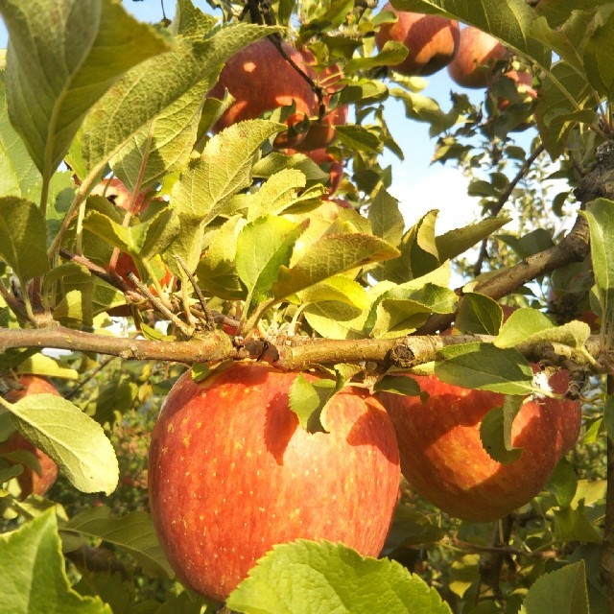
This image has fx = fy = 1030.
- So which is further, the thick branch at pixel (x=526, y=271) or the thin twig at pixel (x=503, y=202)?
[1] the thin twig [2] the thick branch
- [1] the thin twig
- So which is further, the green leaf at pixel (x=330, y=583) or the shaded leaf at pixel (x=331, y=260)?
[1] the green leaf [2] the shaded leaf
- [2] the shaded leaf
